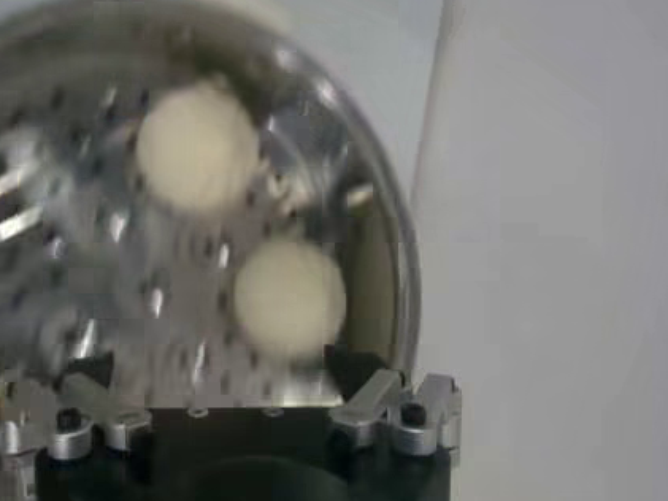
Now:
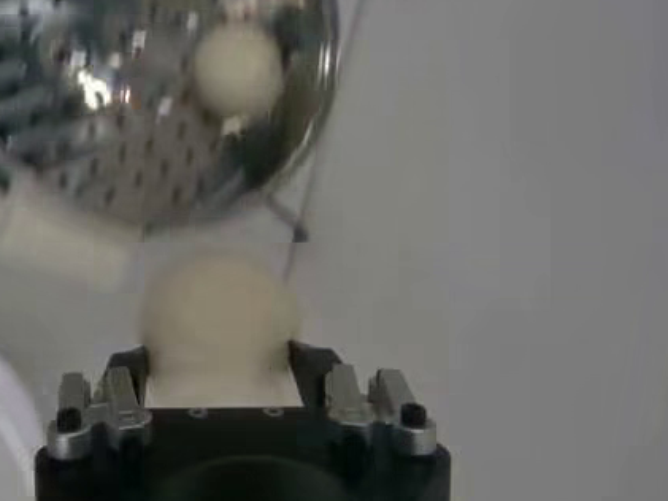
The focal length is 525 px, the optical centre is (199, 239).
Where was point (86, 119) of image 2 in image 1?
hidden
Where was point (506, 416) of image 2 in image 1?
out of view
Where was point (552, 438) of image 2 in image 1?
out of view
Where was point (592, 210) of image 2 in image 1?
out of view
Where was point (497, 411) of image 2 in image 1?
out of view
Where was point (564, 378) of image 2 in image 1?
out of view
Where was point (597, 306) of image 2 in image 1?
out of view
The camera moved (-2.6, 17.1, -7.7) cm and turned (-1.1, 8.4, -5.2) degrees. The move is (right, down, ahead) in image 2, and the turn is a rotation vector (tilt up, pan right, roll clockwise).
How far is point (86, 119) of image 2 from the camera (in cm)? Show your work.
In image 1: hidden, so can't triangulate
Estimated depth ≈ 37.6 cm
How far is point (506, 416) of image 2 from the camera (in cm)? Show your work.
In image 1: out of view, so can't triangulate
Estimated depth ≈ 74.0 cm
